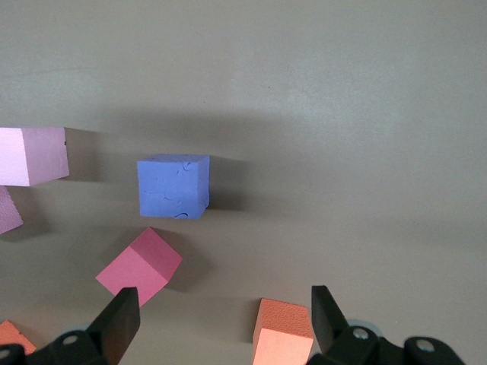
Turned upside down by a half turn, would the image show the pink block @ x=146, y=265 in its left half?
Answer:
no
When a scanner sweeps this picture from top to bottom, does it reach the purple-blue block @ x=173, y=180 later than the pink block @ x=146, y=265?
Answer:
no
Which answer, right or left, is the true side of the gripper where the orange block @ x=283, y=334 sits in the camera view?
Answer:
right
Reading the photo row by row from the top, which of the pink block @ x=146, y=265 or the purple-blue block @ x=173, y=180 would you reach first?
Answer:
the purple-blue block
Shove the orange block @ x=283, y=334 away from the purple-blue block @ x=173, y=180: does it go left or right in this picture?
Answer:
right
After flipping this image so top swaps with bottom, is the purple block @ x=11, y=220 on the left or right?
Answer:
left
